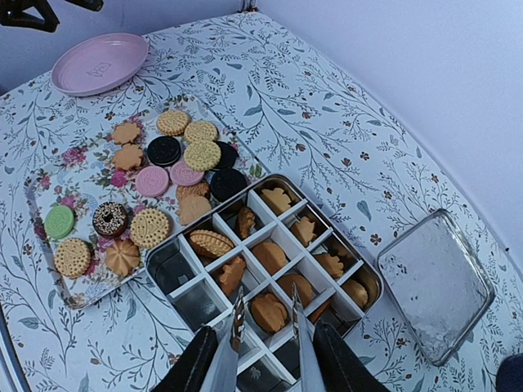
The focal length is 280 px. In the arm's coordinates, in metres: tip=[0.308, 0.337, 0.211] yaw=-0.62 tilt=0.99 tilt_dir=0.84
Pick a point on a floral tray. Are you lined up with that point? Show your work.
Floral tray: pixel (82, 180)
Spot straight below the gripper: (235, 342)
Gap right in the picture: about -0.214 m
Gap up in the picture: about 0.185 m
Picture right, in the arm's axes = (cos(yaw), sin(yaw)) = (cos(-0.62), sin(-0.62)) = (0.814, -0.581)
Picture up, in the arm's axes = (-sin(yaw), cos(yaw)) = (0.581, 0.814)
Move = gap right * picture right + gap up * picture up = -0.214 * (0.814, -0.581) + 0.185 * (0.581, 0.814) = (-0.067, 0.275) m
Goal = tip + move = (0.308, 0.337) + (-0.067, 0.275) = (0.241, 0.612) m
Distance to move = sqrt((-0.067)^2 + 0.275^2) = 0.283 m
Lined up (within 0.02 m)? 0.283 >= 0.02, so no
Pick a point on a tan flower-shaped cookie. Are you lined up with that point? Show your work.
Tan flower-shaped cookie: pixel (127, 158)
Spot straight below the gripper: (235, 342)
Gap right in the picture: about -0.147 m
Gap up in the picture: about 0.212 m
Picture right, in the arm's axes = (cos(yaw), sin(yaw)) = (cos(-0.62), sin(-0.62)) = (0.814, -0.581)
Picture up, in the arm's axes = (-sin(yaw), cos(yaw)) = (0.581, 0.814)
Move = gap right * picture right + gap up * picture up = -0.147 * (0.814, -0.581) + 0.212 * (0.581, 0.814) = (0.004, 0.258) m
Goal = tip + move = (0.308, 0.337) + (0.004, 0.258) = (0.312, 0.595) m
Distance to move = sqrt(0.004^2 + 0.258^2) = 0.258 m
Lined up (within 0.02 m)? 0.258 >= 0.02, so no
